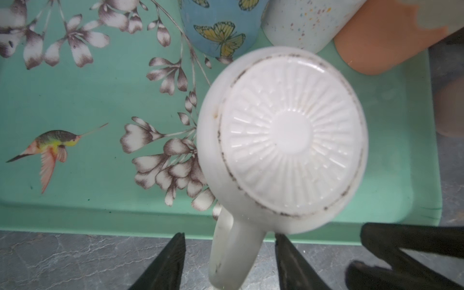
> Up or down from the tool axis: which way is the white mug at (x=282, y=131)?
up
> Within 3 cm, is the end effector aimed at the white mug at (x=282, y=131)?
no
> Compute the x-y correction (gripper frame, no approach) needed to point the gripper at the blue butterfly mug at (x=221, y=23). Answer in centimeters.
left 0.7 cm and up 11.3 cm
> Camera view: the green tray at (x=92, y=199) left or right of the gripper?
left
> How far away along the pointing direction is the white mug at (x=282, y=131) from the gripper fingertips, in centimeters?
1.1 cm
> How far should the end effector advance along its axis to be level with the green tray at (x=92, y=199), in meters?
0.047 m
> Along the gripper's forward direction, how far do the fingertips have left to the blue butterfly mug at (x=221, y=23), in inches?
4.0 in
